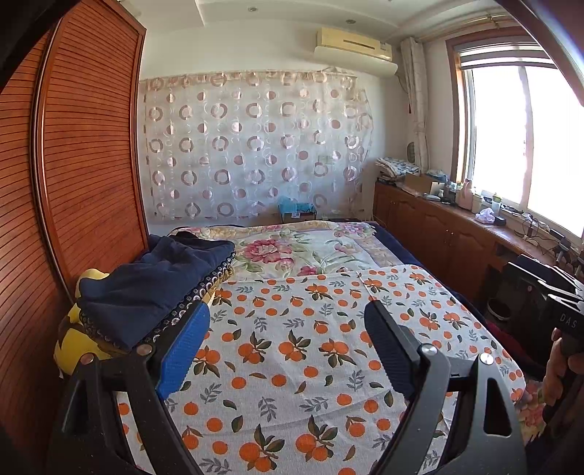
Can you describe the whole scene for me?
This is a bright bedroom with reddish-brown wooden panels on the left and wooden cabinets under a window on the right. A large surface covered in a white sheet with an orange print fills the middle, and dark cloth is piled on the left. Patterned curtains hang along the back wall, with an air conditioner mounted high up.
Farther one, the navy blue garment near 153,289 or the bed near 321,256?
The bed.
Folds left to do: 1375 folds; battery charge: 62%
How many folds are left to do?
1375 folds
distance camera the spot at 345,196
(Unit: m)
2.22 metres.
Say the depth of the spot at 287,170. (Unit: m)
2.06 metres.
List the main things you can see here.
Bed, navy cloth, curtains, window, air conditioner, wooden cabinets
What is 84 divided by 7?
12
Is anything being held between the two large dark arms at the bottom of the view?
No, nothing appears to be held between them.
